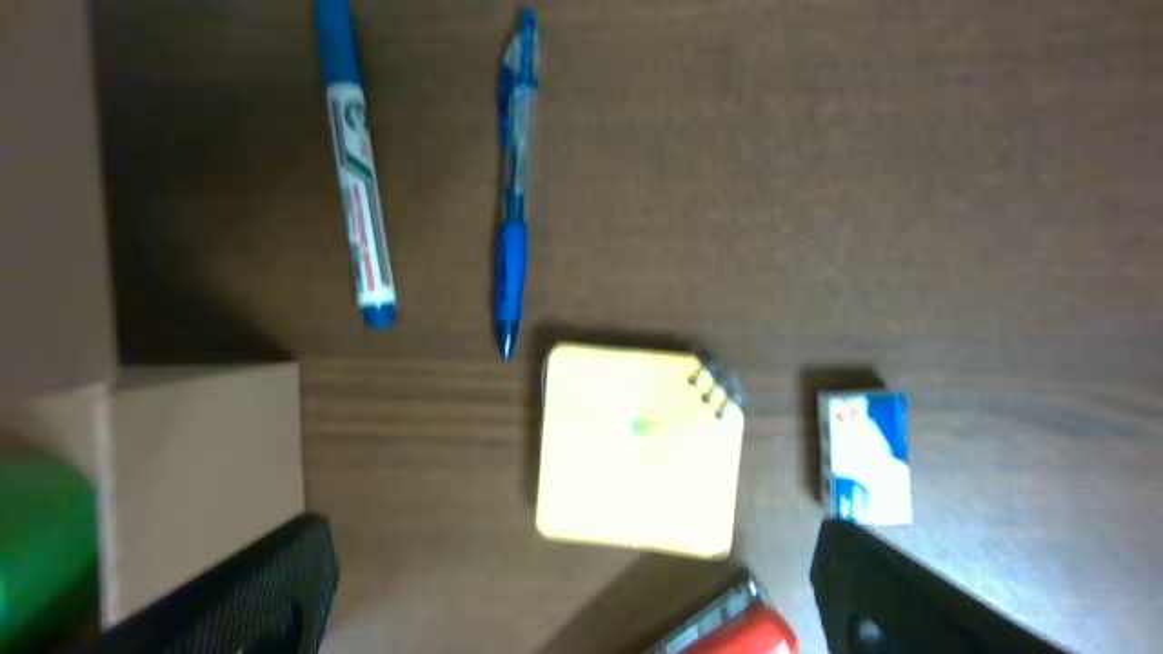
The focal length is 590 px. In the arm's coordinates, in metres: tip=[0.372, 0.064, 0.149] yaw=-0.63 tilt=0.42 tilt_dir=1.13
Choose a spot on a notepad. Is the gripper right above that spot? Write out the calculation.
Notepad: pixel (644, 415)
Spot straight below the gripper: (606, 404)
Gap right in the image ~ 0.015 m
Gap up in the image ~ -0.004 m
Image right, in the arm's axes = (cos(yaw), sin(yaw)) = (cos(-0.63), sin(-0.63)) = (0.808, -0.589)
Image up, in the arm's axes = (-sin(yaw), cos(yaw)) = (0.589, 0.808)
Move = gap right * image right + gap up * image up = 0.015 * (0.808, -0.589) + (-0.004) * (0.589, 0.808) = (0.010, -0.012) m
Goal = tip + move = (0.372, 0.064) + (0.010, -0.012) = (0.382, 0.052) m
Length of the move = sqrt(0.010**2 + (-0.012)**2) = 0.016 m
Lined up (within 0.02 m)? 0.016 < 0.02, so yes
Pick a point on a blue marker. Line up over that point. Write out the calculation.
Blue marker: pixel (349, 155)
Spot straight below the gripper: (606, 404)
Gap right in the image ~ -0.108 m
Gap up in the image ~ 0.102 m
Image right, in the arm's axes = (cos(yaw), sin(yaw)) = (cos(-0.63), sin(-0.63)) = (0.808, -0.589)
Image up, in the arm's axes = (-sin(yaw), cos(yaw)) = (0.589, 0.808)
Move = gap right * image right + gap up * image up = -0.108 * (0.808, -0.589) + 0.102 * (0.589, 0.808) = (-0.027, 0.146) m
Goal = tip + move = (0.372, 0.064) + (-0.027, 0.146) = (0.345, 0.210) m
Length of the move = sqrt((-0.027)**2 + 0.146**2) = 0.148 m
Lined up to begin with (within 0.02 m)? 0.148 >= 0.02, so no
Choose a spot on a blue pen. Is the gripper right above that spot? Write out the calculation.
Blue pen: pixel (518, 66)
Spot straight below the gripper: (606, 404)
Gap right in the image ~ -0.038 m
Gap up in the image ~ 0.139 m
Image right, in the arm's axes = (cos(yaw), sin(yaw)) = (cos(-0.63), sin(-0.63)) = (0.808, -0.589)
Image up, in the arm's axes = (-sin(yaw), cos(yaw)) = (0.589, 0.808)
Move = gap right * image right + gap up * image up = -0.038 * (0.808, -0.589) + 0.139 * (0.589, 0.808) = (0.051, 0.135) m
Goal = tip + move = (0.372, 0.064) + (0.051, 0.135) = (0.423, 0.199) m
Length of the move = sqrt(0.051**2 + 0.135**2) = 0.144 m
Lined up (within 0.02 m)? 0.144 >= 0.02, so no
